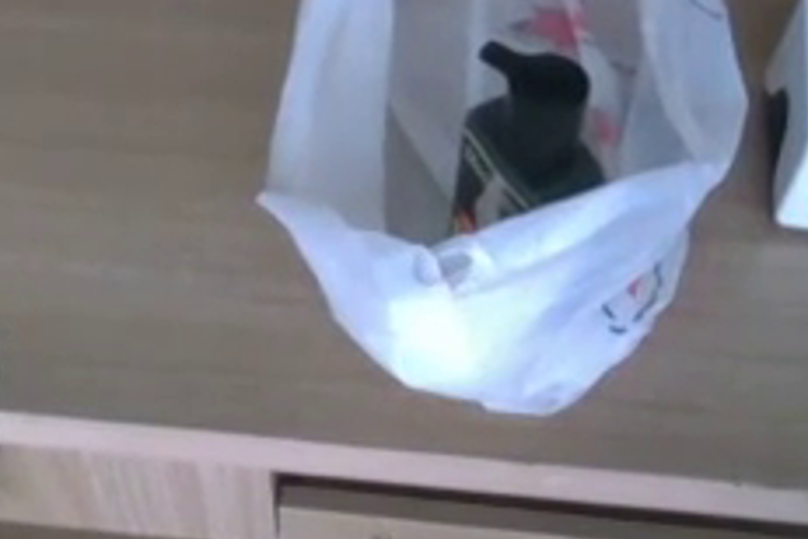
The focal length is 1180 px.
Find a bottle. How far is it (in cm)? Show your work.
Position in the image: (526, 159)
Edges: (462, 136), (594, 154)
Span in the image = √((594 - 462)² + (154 - 136)²) = 133 px
Real span ≈ 5.2 cm
Distance from the camera = focal length · real span / span in the image = 1180 · 5.2 / 133 = 46.1 cm
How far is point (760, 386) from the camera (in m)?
0.513
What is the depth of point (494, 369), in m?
0.442
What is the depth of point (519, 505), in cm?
56.9
